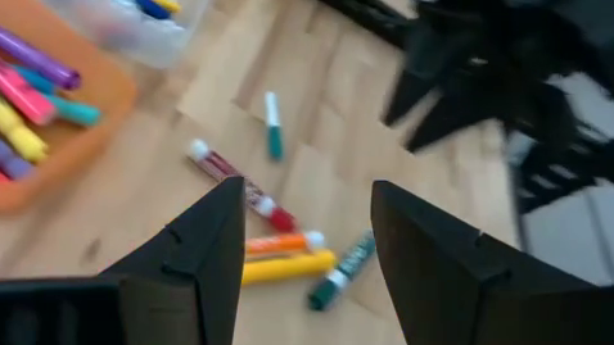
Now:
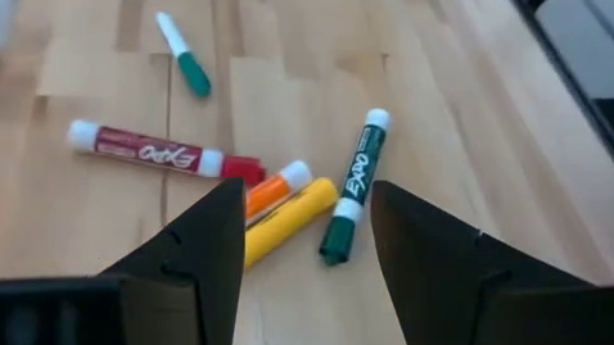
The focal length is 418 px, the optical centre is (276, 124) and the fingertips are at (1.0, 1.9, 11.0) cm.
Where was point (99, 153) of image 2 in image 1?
[203, 167]
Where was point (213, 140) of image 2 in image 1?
[271, 191]
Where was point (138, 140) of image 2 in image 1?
[229, 169]
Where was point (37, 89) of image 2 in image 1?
[178, 105]
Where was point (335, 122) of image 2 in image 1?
[351, 218]
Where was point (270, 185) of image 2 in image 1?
[294, 238]
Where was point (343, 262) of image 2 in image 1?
[322, 311]
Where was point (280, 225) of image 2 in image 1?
[290, 266]
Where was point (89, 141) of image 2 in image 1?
[200, 156]
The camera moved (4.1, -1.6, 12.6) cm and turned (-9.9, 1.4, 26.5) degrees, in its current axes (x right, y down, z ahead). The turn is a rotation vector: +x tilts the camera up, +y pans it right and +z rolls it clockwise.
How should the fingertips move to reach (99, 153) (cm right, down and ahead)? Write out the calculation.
Match in image 1: (203, 167)
Lens distortion: small
Corrected for the turn = (203, 167) rotated by (9.9, -1.4, -26.5) degrees = (204, 127)
Parallax in x = 204 - 99 = 105 px
Pixels from centre = 204 - 276 = -72 px
Depth = (focal length * move right - pixels from centre * move ahead) / parallax = (418 * 4.1 - (-72) * 12.6) / 105 = (1713.8 - (-907.2)) / 105 = 2621 / 105 = 25.0 cm
Right of the camera = (x - centre x) * depth / focal length = (99 - 276) * 25.0 / 418 = -10.6 cm
Down from the camera = (y - centre y) * depth / focal length = (153 - 124) * 25.0 / 418 = 1.7 cm
From the fingertips = (right, down, depth) - fingertips = (-10.6, 1.7, 25.0) - (1.0, 1.9, 11.0) = (-11.6, -0.2, 14.0) cm
If I closed now, would that point be between the fingertips? no
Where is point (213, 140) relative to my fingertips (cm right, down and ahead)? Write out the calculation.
Match in image 1: (271, 191)
Lens distortion: small
Corrected for the turn = (271, 191) rotated by (9.9, -1.4, -26.5) degrees = (275, 118)
Parallax in x = 275 - 213 = 62 px
Pixels from centre = 275 - 276 = -1 px
Depth = (focal length * move right - pixels from centre * move ahead) / parallax = (418 * 4.1 - (-1) * 12.6) / 62 = (1713.8 - (-12.6)) / 62 = 1726.4 / 62 = 27.8 cm
Right of the camera = (x - centre x) * depth / focal length = (213 - 276) * 27.8 / 418 = -4.2 cm
Down from the camera = (y - centre y) * depth / focal length = (140 - 124) * 27.8 / 418 = 1.1 cm
From the fingertips = (right, down, depth) - fingertips = (-4.2, 1.1, 27.8) - (1.0, 1.9, 11.0) = (-5.2, -0.8, 16.8) cm
If I closed now, would that point be between the fingertips? no
